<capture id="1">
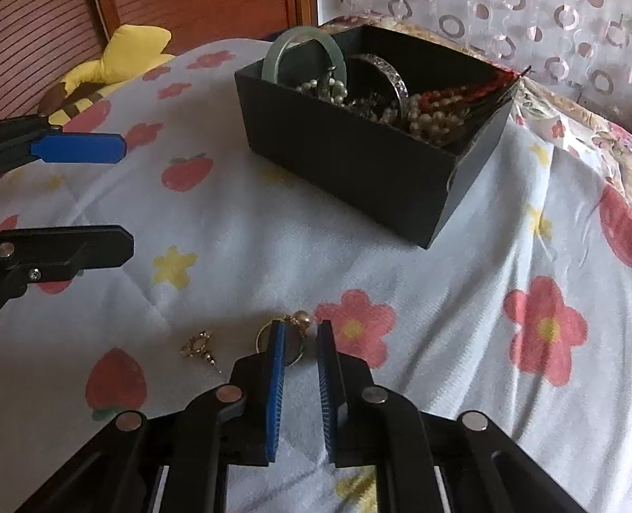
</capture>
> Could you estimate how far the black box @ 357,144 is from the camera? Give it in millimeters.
Approx. 132 millimetres
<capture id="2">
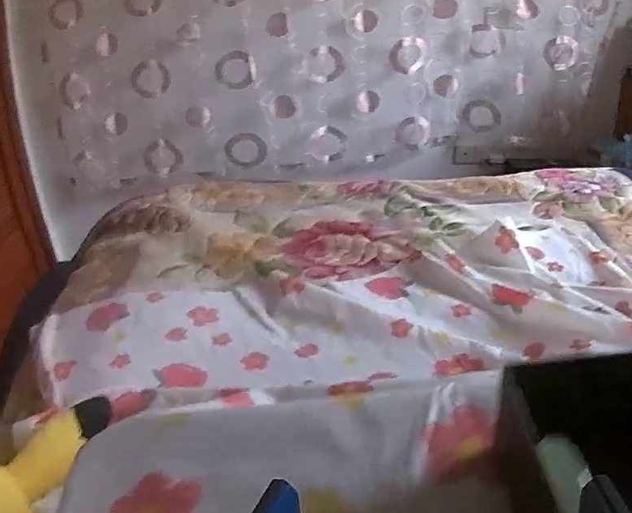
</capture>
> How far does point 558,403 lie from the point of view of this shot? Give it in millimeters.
Approx. 207 millimetres
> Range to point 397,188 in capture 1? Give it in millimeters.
Approx. 134 millimetres
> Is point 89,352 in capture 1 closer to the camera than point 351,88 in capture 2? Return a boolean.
True
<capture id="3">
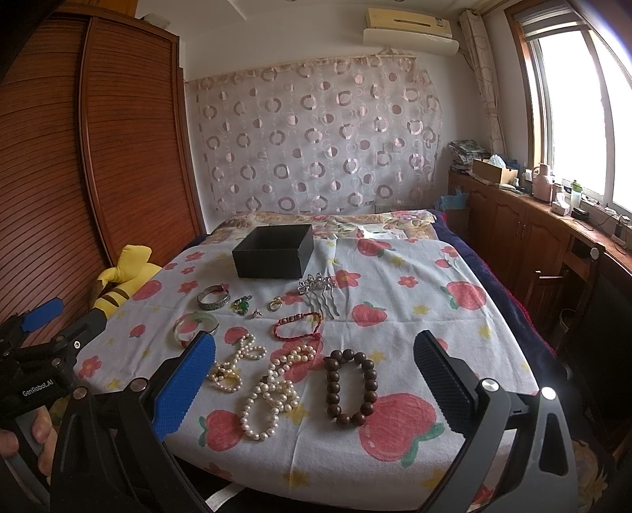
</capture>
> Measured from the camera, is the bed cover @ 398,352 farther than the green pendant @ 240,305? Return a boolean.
False
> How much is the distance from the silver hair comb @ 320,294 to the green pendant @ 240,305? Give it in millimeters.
Approx. 126 millimetres
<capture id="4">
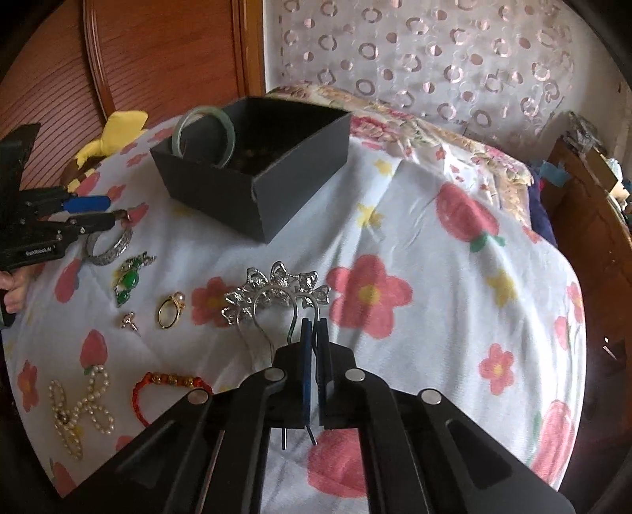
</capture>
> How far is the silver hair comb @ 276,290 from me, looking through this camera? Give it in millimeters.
Approx. 145 millimetres
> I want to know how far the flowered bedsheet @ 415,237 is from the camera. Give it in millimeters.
Approx. 175 millimetres
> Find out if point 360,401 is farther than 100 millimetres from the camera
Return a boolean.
False
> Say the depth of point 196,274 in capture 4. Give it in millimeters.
Approx. 152 millimetres
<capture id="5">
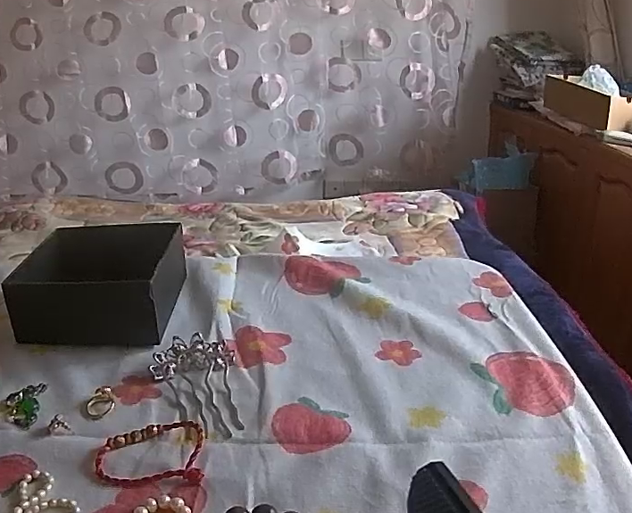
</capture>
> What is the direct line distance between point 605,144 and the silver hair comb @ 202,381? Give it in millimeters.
Approx. 1608 millimetres
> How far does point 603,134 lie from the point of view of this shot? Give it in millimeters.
Approx. 1587 millimetres
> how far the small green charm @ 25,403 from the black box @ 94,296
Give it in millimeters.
Approx. 96 millimetres
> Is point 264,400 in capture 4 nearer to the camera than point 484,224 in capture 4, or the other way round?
Point 264,400 in capture 4
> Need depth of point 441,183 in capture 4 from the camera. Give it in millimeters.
Approx. 210 millimetres
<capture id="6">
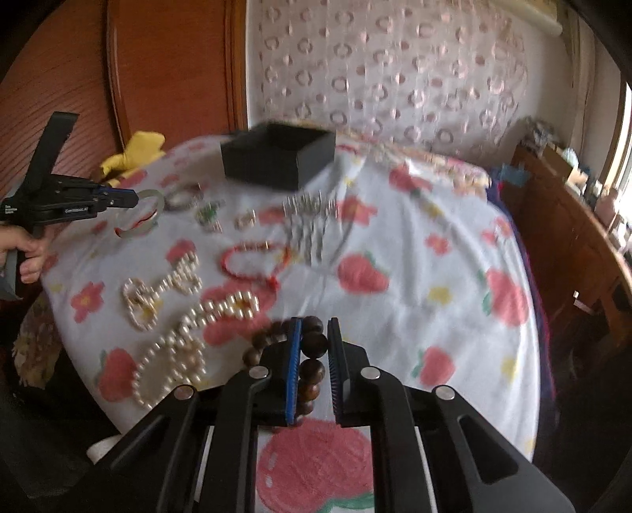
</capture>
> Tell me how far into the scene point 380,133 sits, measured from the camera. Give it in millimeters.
Approx. 1803 millimetres
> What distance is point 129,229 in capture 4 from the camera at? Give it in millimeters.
Approx. 176 millimetres
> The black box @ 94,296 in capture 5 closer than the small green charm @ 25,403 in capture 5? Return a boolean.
False
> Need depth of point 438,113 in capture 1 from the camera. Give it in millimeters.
Approx. 159 millimetres
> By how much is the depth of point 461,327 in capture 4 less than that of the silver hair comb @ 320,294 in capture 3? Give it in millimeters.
246 millimetres
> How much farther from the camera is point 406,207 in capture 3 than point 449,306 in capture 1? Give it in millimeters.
2015 millimetres
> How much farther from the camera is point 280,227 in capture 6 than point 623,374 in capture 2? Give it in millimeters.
55 millimetres
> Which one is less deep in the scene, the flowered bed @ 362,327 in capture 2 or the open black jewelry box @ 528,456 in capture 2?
The open black jewelry box
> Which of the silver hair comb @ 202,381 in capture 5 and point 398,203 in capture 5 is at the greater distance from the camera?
Point 398,203 in capture 5
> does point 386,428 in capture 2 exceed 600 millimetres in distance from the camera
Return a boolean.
False
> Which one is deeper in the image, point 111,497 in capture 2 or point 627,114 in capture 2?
Point 627,114 in capture 2
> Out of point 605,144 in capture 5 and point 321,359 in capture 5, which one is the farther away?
Point 605,144 in capture 5
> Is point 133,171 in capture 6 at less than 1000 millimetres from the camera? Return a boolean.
True
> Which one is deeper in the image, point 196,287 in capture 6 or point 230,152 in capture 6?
Point 230,152 in capture 6
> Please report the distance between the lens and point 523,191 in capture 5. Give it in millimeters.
Approx. 1925 millimetres
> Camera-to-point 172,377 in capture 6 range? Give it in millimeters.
Approx. 139 millimetres
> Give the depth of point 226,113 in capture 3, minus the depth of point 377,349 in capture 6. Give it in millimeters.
1664 millimetres
